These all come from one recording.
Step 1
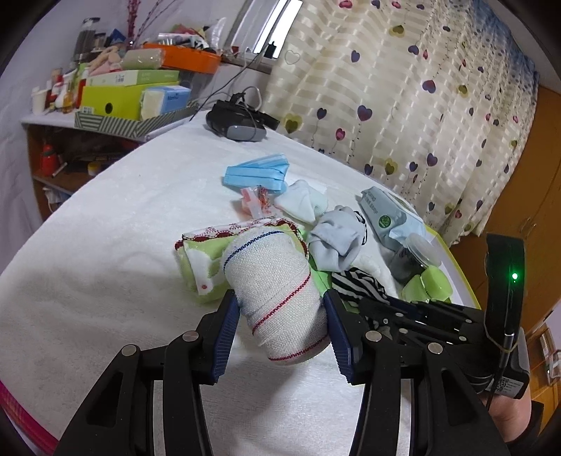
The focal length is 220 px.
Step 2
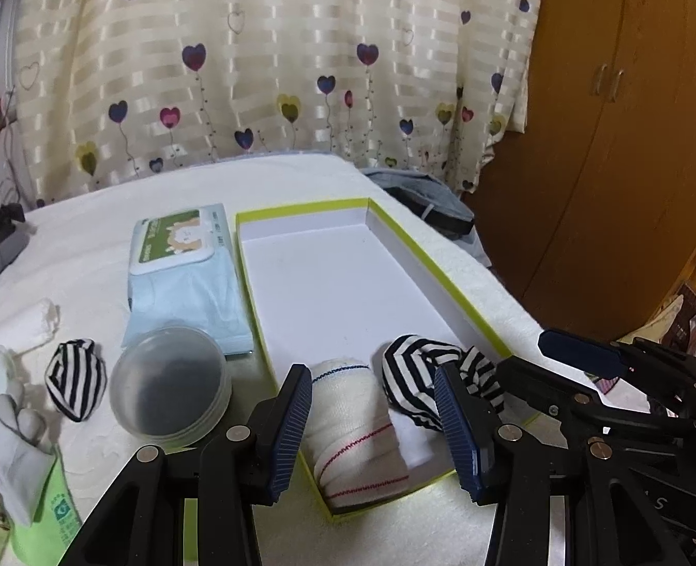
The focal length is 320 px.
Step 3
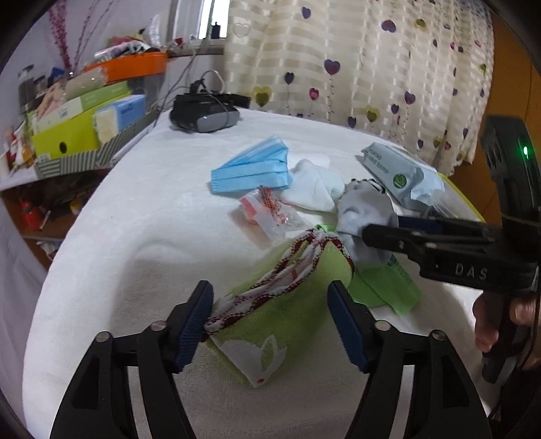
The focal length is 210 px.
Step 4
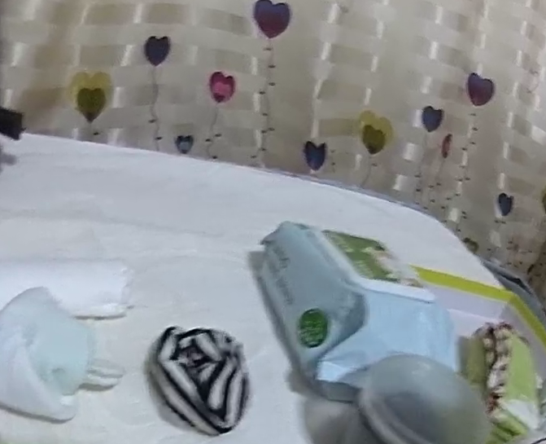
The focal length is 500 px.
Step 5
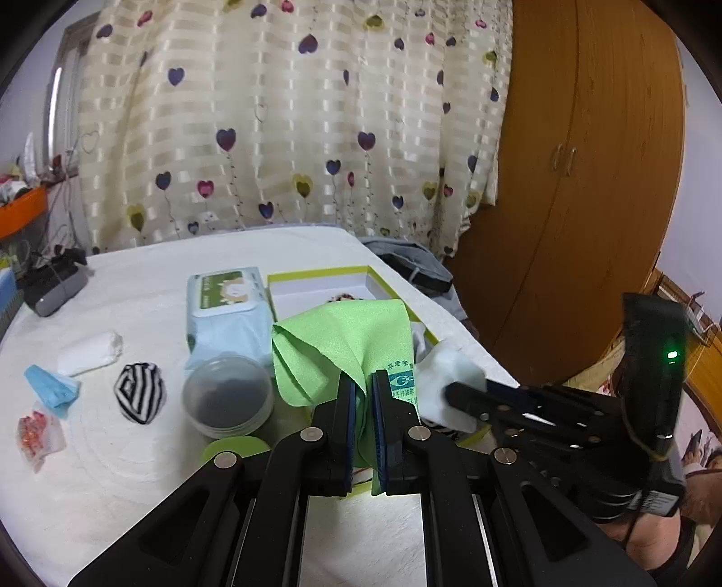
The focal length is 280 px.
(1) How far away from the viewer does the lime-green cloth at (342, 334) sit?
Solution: 13.6cm.
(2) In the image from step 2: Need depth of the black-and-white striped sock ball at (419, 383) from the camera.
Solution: 18.5cm.
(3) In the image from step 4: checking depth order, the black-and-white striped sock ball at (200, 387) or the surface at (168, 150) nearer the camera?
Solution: The black-and-white striped sock ball at (200, 387).
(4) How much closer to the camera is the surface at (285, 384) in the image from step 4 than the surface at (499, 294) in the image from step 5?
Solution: 69.6cm.
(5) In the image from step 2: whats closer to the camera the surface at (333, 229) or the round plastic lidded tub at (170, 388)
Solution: The round plastic lidded tub at (170, 388).
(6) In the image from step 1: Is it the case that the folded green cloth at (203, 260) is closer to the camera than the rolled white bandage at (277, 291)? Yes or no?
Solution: No.
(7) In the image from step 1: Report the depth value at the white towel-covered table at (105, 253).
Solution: 14.0cm.
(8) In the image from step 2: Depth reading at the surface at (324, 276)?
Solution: 29.1cm.
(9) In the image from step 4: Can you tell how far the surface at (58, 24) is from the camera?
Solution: 59.4cm.
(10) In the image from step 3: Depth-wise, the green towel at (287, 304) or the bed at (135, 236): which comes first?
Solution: The green towel.
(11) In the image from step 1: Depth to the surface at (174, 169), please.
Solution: 26.8cm.
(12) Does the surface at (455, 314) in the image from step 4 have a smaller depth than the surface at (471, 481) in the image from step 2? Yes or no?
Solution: No.
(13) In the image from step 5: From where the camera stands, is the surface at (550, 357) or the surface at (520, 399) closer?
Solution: The surface at (520, 399).
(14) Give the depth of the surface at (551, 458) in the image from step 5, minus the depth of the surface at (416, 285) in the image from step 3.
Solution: -7.4cm.
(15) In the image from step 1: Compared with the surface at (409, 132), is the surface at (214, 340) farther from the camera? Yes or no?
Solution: No.
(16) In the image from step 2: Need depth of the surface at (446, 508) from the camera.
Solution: 14.5cm.
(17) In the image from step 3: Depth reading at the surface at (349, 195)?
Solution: 19.0cm.
